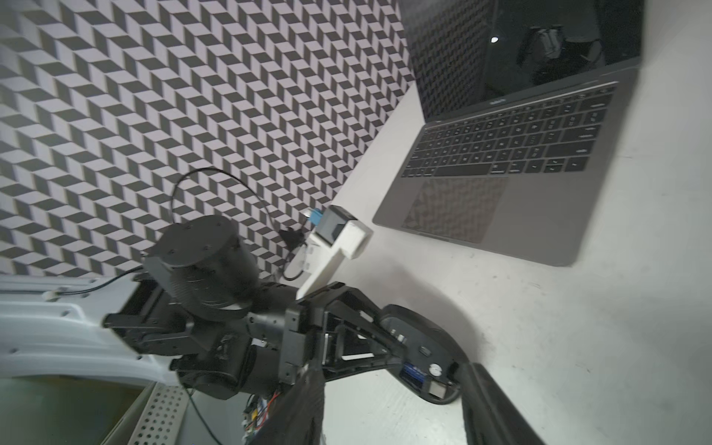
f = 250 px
To aim at the tiny silvery-faced nub near (438, 391), where should the TCP go, across and up or down?
(A) right 60 mm; up 119 mm (B) right 60 mm; down 119 mm (C) left 60 mm; up 119 mm (D) left 60 mm; down 119 mm
B
How far apart are the fingertips and the open dark-grey laptop near (520, 193)?
(A) 115 mm (B) 239 mm
B
Would moving the gripper 150 mm in its pointing direction leave it still before the tiny silvery-faced nub near (438, 391)?
(A) No (B) Yes
A
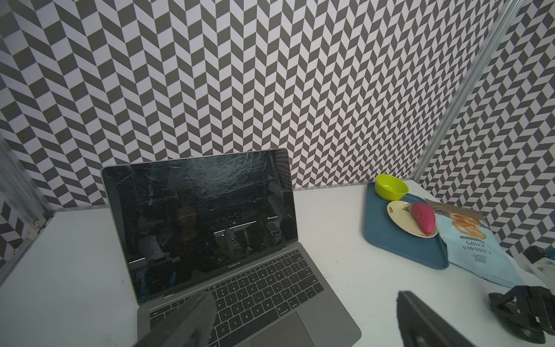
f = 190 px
How far apart are the fingertips and the laptop near (210, 228)?
(A) 112 mm (B) 300 mm (C) 184 mm (D) 491 mm
B
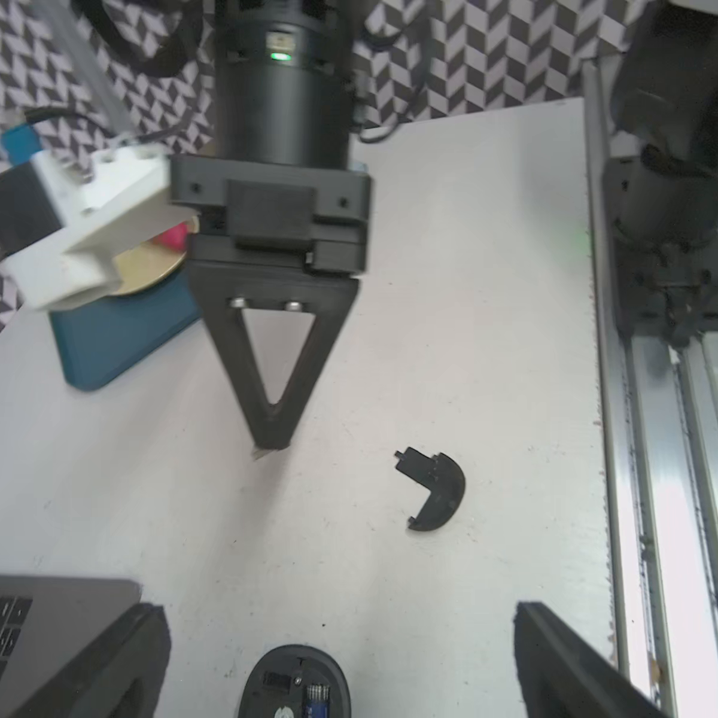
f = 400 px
How far apart are the fingertips and the oval black mouse near (295, 681)?
(A) 53 mm (B) 95 mm (C) 168 mm (D) 30 mm
C
